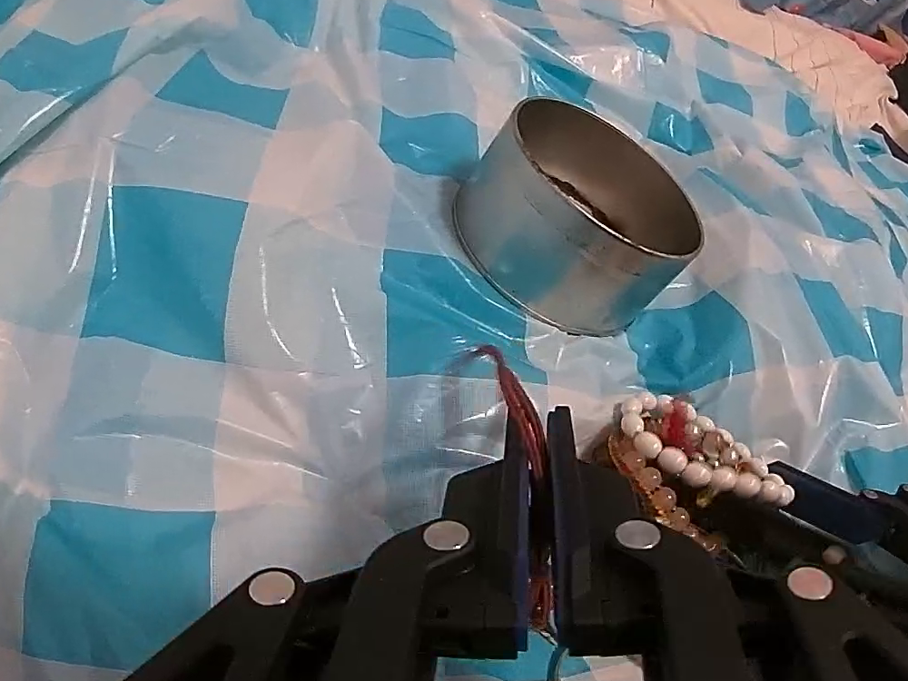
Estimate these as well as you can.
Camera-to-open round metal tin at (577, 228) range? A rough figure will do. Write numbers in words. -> One hundred ninety-three millimetres.
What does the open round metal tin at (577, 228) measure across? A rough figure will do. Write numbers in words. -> Eighty-nine millimetres.
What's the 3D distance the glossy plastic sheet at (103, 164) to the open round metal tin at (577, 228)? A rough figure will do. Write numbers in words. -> One hundred seventy-two millimetres.
